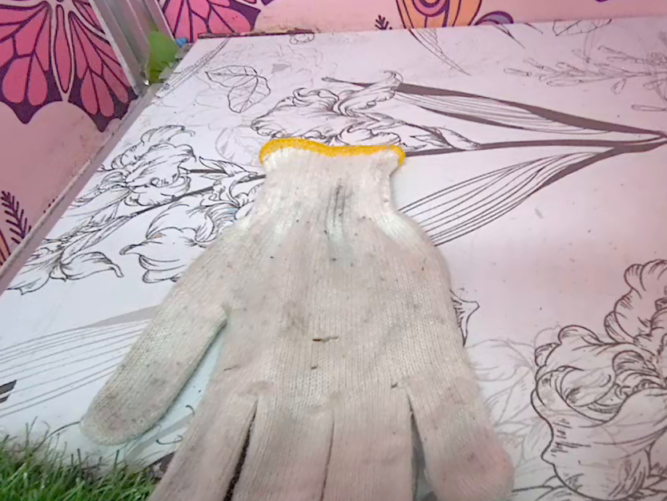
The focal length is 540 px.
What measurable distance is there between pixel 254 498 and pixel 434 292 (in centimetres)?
9.8

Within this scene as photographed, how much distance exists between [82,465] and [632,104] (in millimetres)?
308

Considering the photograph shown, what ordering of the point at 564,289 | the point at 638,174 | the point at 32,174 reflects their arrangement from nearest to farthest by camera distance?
the point at 564,289 → the point at 638,174 → the point at 32,174

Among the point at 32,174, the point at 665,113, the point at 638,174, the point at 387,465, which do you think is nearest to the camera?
the point at 387,465

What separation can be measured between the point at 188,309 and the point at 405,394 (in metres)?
0.106

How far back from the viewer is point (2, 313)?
0.958 feet

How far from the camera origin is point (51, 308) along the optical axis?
0.287m

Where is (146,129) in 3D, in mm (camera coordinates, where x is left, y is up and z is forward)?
(112, 72, 379)

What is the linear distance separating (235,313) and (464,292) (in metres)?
0.097

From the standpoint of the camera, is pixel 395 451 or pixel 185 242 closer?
pixel 395 451

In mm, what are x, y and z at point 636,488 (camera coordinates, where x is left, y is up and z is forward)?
(-98, -73, 158)

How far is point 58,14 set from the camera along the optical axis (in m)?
0.437

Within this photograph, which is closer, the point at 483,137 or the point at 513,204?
the point at 513,204

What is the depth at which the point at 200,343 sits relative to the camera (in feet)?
0.784

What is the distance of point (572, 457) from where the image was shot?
171 mm

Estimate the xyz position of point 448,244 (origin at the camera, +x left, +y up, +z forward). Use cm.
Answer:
(-5.5, 0.3, 24.9)

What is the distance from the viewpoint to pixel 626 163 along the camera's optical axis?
0.255 metres

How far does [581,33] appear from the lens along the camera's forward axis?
0.350m

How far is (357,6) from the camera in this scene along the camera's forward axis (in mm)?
436

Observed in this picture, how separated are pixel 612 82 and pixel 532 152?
0.272 feet

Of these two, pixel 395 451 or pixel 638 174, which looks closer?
pixel 395 451

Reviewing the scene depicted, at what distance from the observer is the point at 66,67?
0.442 m

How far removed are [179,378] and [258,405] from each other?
0.140 ft
